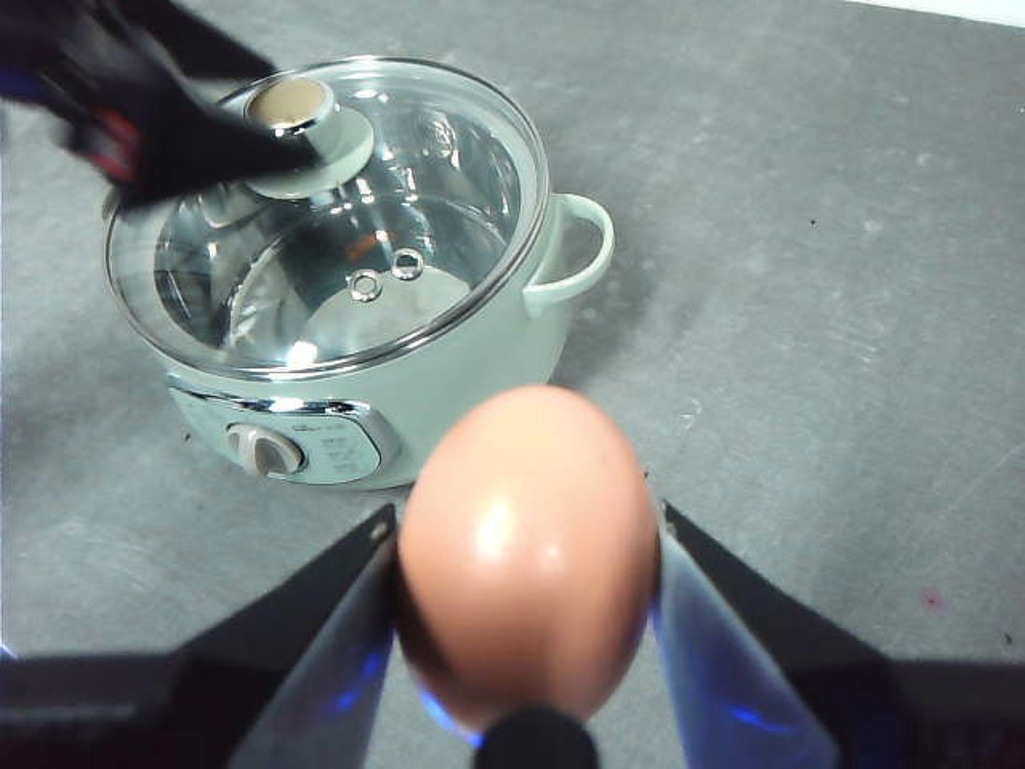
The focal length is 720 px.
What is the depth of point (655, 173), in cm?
57.0
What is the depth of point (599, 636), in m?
0.100
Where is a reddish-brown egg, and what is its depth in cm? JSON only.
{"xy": [530, 553], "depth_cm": 9.9}
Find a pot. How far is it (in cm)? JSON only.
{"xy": [481, 361], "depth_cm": 36.1}
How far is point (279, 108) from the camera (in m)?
0.342
